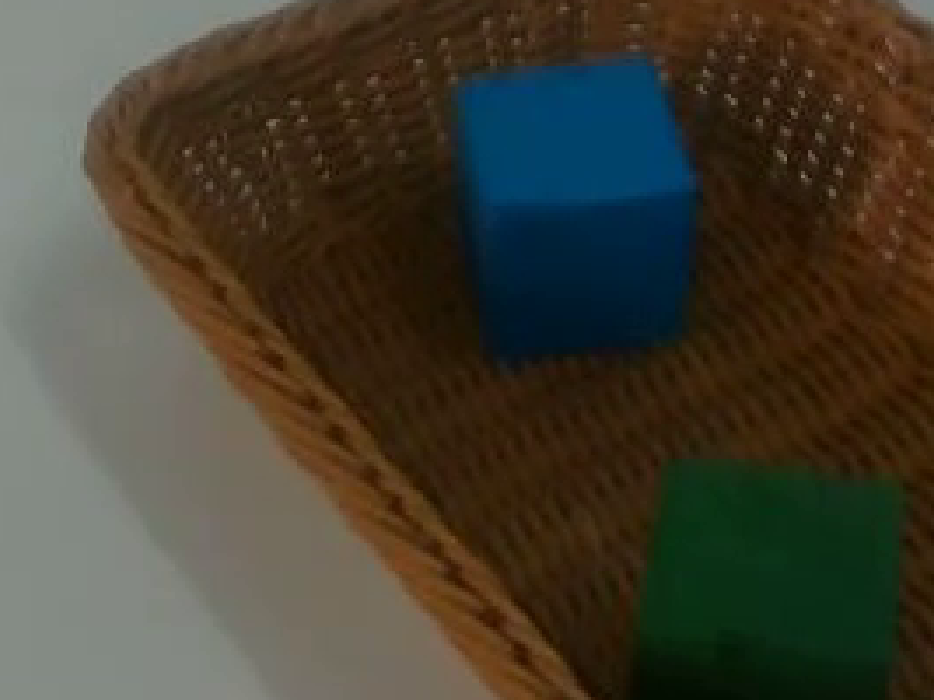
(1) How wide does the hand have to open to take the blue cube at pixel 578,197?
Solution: Approx. 2.1 inches.
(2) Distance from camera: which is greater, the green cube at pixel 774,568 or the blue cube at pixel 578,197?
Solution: The blue cube.
